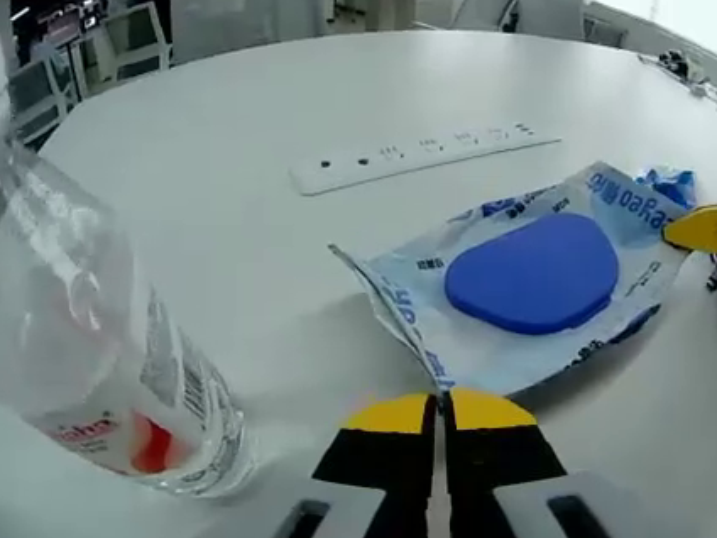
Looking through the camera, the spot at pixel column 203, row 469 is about 10.0 cm away.
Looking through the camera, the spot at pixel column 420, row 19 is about 263.1 cm away.
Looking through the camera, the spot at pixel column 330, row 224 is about 24.9 cm away.
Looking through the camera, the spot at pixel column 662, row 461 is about 11.4 cm away.
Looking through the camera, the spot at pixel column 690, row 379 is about 13.8 cm away.
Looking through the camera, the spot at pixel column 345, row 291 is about 20.9 cm away.
